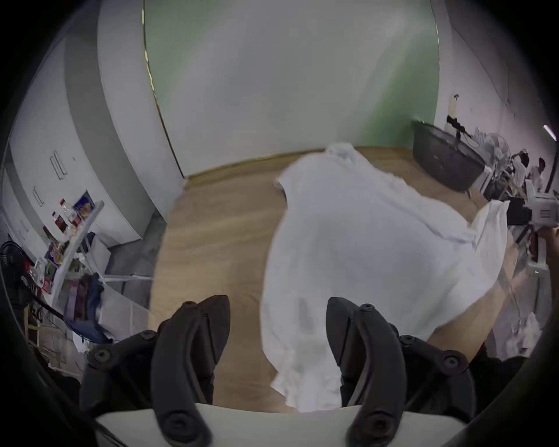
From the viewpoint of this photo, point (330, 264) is 24.7 centimeters away.
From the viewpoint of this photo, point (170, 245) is 29.6 centimeters away.
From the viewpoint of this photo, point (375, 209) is 30.9 centimeters away.
